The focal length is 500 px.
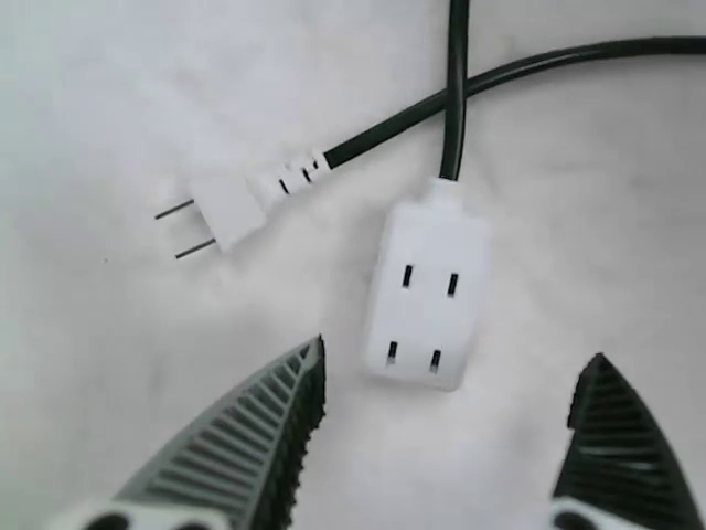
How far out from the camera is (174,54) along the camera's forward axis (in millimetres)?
149

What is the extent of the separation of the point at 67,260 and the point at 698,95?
0.199 metres

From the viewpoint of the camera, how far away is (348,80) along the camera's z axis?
0.474 feet

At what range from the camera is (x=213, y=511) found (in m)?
0.075

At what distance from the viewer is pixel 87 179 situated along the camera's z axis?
0.162 m

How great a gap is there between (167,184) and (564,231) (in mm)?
123

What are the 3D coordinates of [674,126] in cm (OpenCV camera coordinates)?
(8.8, -3.8, 13.7)

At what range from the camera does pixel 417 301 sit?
0.142 m

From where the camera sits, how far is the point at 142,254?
0.546ft

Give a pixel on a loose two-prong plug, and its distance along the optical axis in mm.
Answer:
[226, 211], 152 mm

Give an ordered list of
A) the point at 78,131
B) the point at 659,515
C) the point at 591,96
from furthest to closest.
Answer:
the point at 78,131
the point at 591,96
the point at 659,515

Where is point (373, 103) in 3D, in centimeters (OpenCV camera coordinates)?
(0.6, -4.7, 14.5)

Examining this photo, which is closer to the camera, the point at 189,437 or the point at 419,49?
the point at 189,437

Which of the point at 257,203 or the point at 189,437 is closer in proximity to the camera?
the point at 189,437

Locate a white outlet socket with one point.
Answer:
(425, 296)

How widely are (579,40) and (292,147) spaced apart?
8.5 centimetres

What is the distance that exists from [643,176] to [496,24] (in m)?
0.059

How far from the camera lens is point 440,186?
0.142 m

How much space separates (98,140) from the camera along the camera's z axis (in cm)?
15.8
